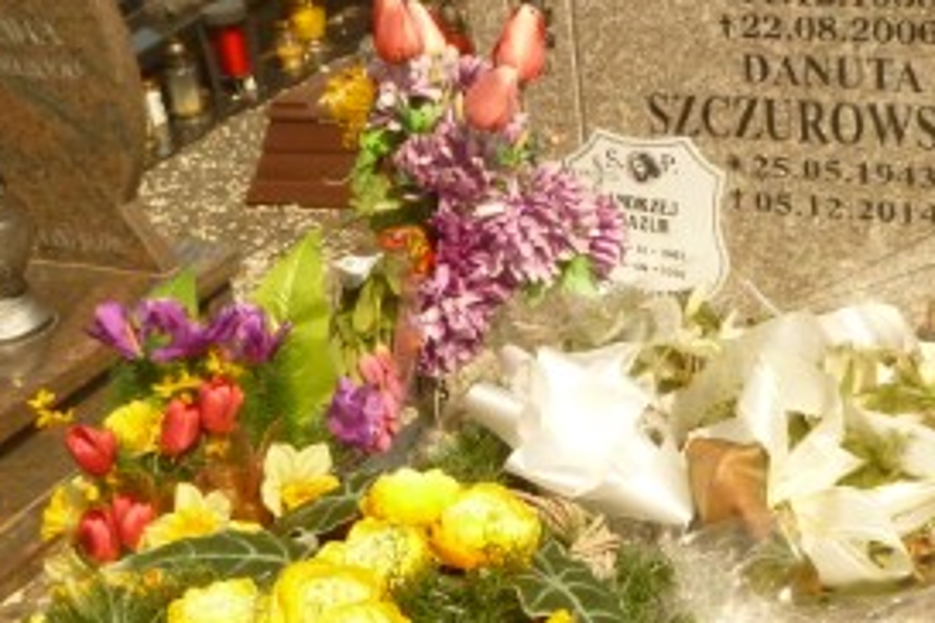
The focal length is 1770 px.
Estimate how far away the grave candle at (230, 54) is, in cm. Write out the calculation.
Opposite edges: (223, 0), (237, 97)
Actual size ≈ 22.5 cm
Size in the image = √((237 − 223)² + (97 − 0)²) = 98 px
Depth = focal length × actual size / size in the image = 1770 × 22.5 / 98 = 406.4 cm
